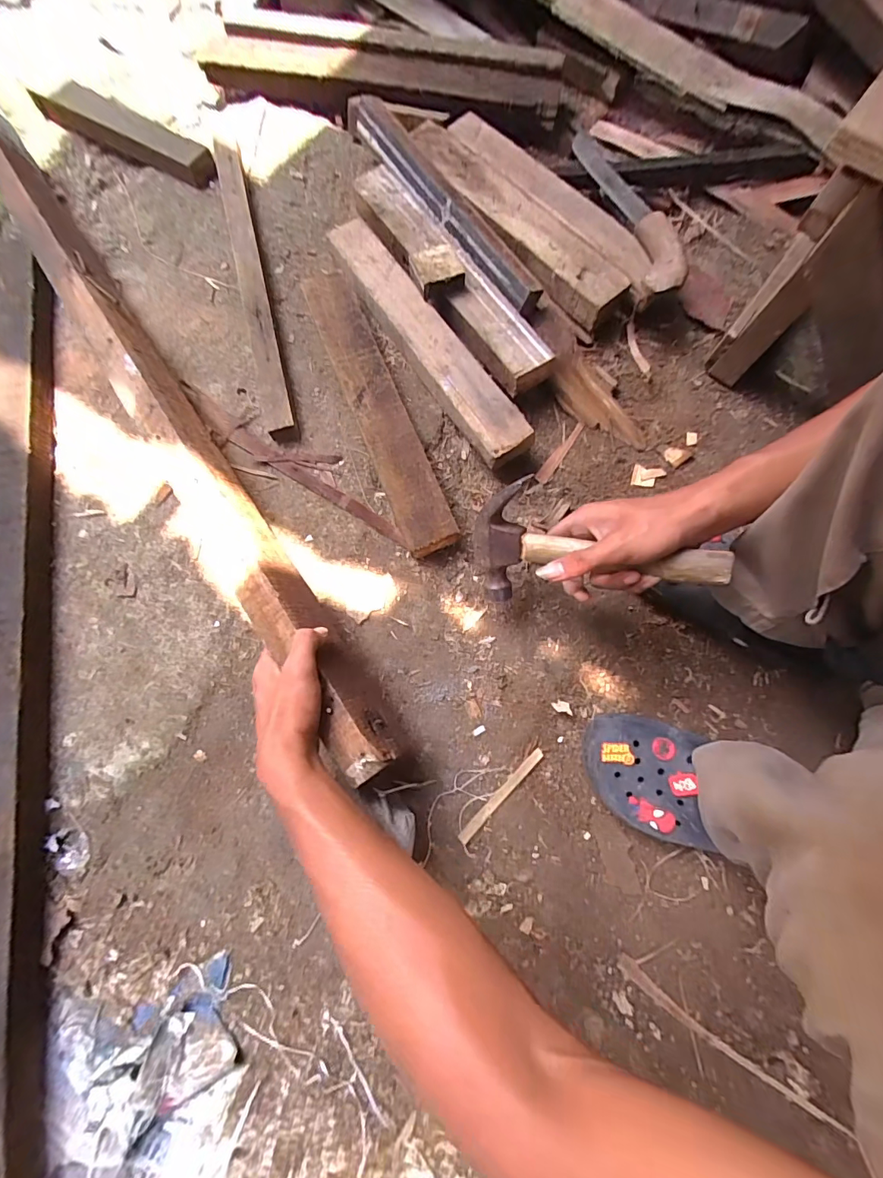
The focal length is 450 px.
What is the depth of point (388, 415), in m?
0.530
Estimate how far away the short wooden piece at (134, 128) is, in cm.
67.7
